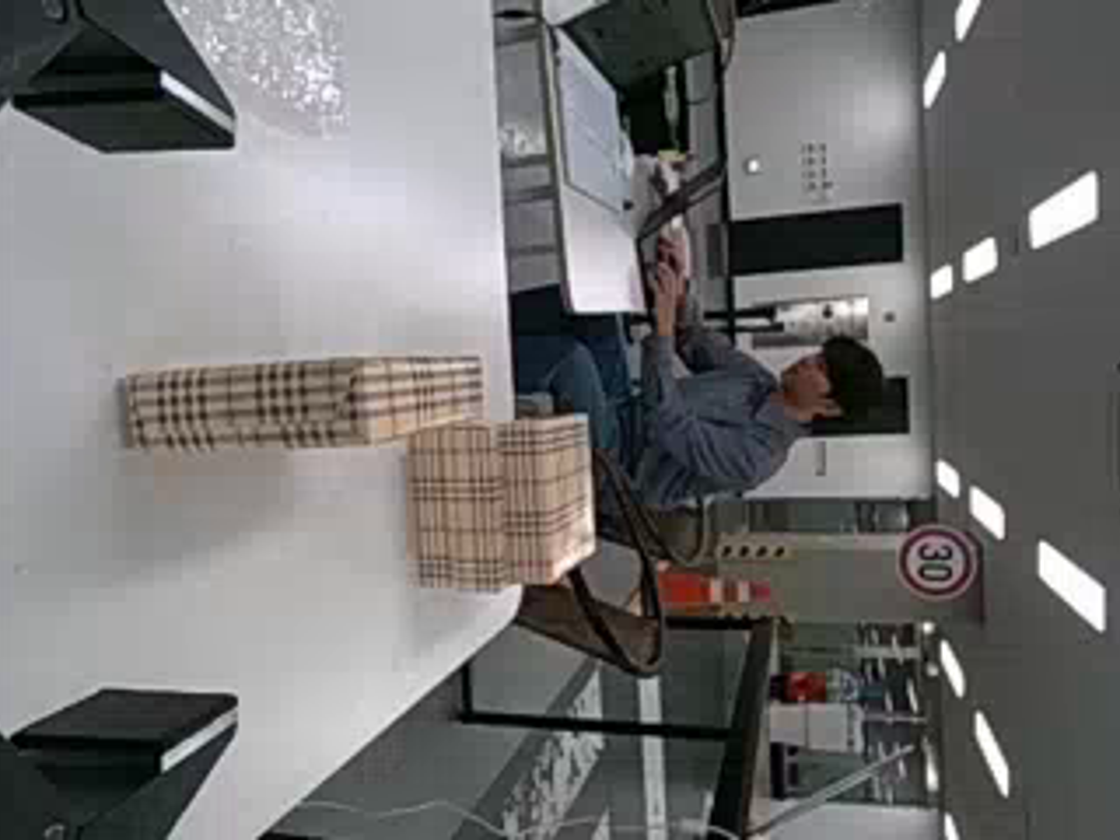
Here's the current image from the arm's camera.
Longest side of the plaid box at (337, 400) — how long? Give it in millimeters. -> That's around 138 mm.
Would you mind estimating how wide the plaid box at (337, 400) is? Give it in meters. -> About 0.029 m.
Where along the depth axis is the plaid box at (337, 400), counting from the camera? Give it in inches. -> I'd estimate 10.2 in.
